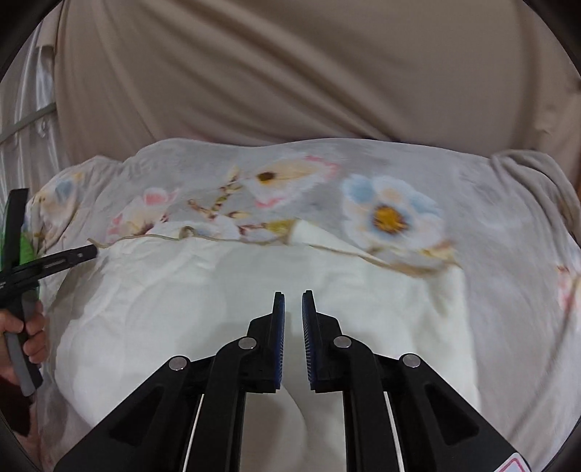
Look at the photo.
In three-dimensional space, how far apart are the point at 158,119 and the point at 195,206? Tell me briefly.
approx 13.5 inches
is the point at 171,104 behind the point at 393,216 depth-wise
yes
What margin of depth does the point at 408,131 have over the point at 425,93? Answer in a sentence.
The point at 408,131 is 3.4 inches farther back.
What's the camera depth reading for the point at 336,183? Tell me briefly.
Estimated at 13.9 inches.
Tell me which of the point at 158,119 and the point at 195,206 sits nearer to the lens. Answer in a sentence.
That's the point at 195,206.
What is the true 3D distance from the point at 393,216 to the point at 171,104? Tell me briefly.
Straight line: 22.4 inches.
